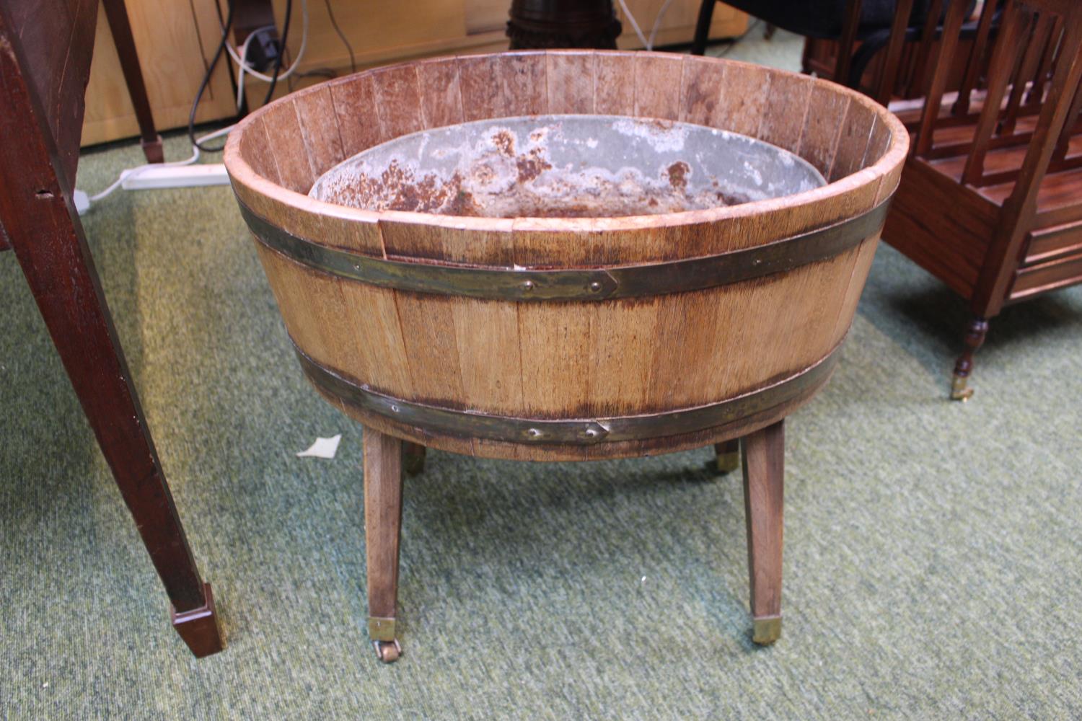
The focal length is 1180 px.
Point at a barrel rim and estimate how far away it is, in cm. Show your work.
Pixel: (575, 223)
Edges: (229, 174), (906, 153)
Size in pixels = √((906 − 229)² + (174 − 153)²) = 677 px
Physical size ≈ 52.0 cm
Depth = focal length × physical size / size in pixels = 1180 × 52.0 / 677 = 90.6 cm
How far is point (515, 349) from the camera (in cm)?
93.6
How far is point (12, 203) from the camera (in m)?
0.893
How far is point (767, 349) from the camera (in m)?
0.985
